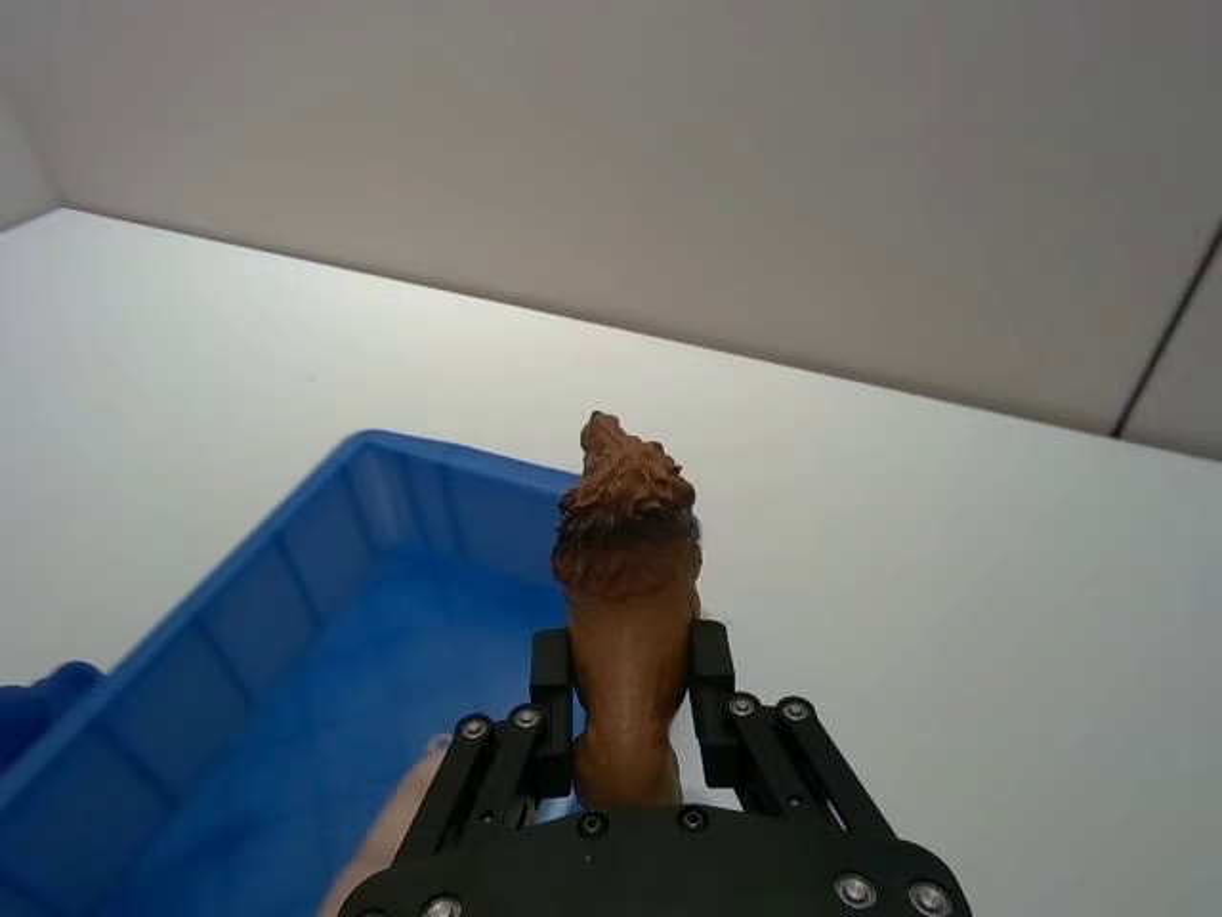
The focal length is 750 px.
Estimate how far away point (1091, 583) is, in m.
0.371
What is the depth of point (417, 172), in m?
0.563
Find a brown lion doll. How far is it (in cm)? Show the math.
Position in the image: (629, 575)
Edges: (568, 609), (699, 609)
Size in the image = 699 - 568 = 131 px
True size ≈ 2.9 cm
Depth = focal length * true size / size in the image = 750 * 2.9 / 131 = 16.6 cm
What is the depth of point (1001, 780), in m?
0.301
